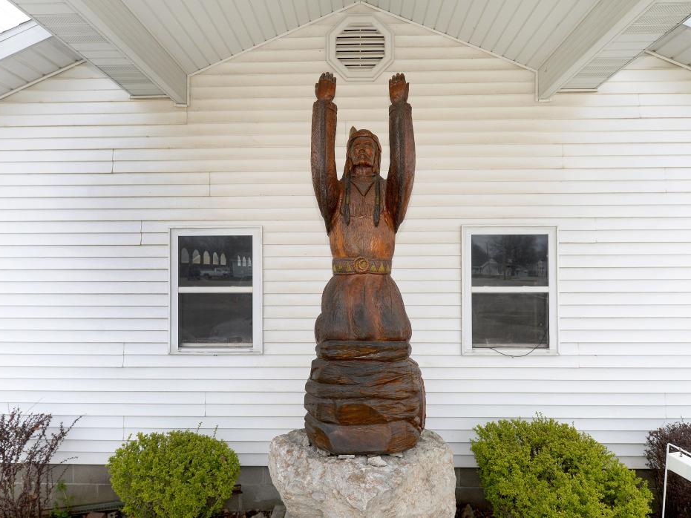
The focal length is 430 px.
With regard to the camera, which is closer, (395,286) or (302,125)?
(395,286)

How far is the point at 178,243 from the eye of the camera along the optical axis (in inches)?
164

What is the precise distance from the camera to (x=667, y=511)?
3647 millimetres

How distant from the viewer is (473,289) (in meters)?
4.05

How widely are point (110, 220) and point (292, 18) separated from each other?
100 inches

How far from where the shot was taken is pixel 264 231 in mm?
4056

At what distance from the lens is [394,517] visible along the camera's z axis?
229 cm

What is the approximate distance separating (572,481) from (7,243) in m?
5.30

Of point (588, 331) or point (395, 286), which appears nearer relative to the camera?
point (395, 286)

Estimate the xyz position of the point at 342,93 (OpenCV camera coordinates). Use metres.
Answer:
(-0.03, -1.57, 4.06)

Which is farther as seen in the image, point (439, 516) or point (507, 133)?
point (507, 133)

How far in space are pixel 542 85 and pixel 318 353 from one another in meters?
3.21

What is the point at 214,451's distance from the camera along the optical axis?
12.1 ft

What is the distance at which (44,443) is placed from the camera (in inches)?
159

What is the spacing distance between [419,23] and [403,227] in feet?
6.31

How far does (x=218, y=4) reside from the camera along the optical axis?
11.2 feet

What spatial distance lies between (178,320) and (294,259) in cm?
128

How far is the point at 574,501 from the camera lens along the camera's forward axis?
300 centimetres

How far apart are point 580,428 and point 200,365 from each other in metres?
3.57

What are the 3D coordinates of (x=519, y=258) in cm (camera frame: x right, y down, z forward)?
(166, 0, 408)

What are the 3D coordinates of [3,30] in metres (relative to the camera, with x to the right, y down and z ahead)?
(-2.83, -1.89, 3.56)
